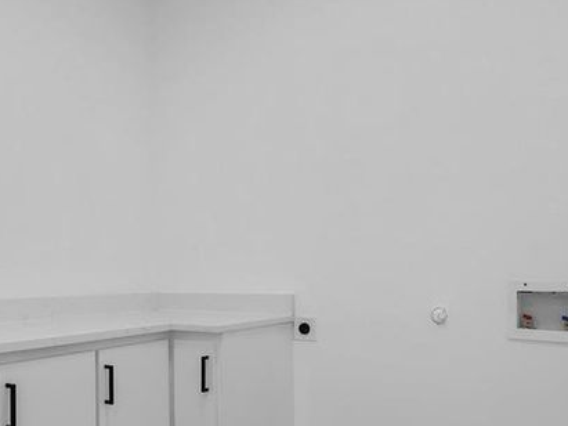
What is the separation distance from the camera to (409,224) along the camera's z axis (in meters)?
2.45

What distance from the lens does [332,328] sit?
254cm

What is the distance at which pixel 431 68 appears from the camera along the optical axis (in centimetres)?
246

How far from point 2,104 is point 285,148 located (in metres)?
1.22

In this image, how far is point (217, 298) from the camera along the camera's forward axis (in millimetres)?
2782

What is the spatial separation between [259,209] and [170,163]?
0.59 m

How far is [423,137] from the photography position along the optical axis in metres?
2.45

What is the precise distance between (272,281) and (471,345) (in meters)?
0.85

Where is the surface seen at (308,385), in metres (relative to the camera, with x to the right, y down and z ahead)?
(0.10, 0.75, 2.56)

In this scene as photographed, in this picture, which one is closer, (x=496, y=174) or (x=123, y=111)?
(x=496, y=174)

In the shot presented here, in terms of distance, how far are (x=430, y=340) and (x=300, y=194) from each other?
81cm

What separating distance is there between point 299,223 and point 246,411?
2.81 ft

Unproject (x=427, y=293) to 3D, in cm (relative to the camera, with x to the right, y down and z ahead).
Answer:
(54, 32, 239)

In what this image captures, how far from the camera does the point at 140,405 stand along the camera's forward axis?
200 cm

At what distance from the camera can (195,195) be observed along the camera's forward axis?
2922 mm

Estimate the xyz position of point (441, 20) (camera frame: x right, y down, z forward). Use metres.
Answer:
(0.58, -0.72, 2.46)

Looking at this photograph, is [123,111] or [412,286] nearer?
[412,286]

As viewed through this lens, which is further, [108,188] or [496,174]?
[108,188]

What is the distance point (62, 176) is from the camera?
2529 millimetres

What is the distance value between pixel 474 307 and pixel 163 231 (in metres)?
1.52

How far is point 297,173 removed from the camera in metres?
2.68
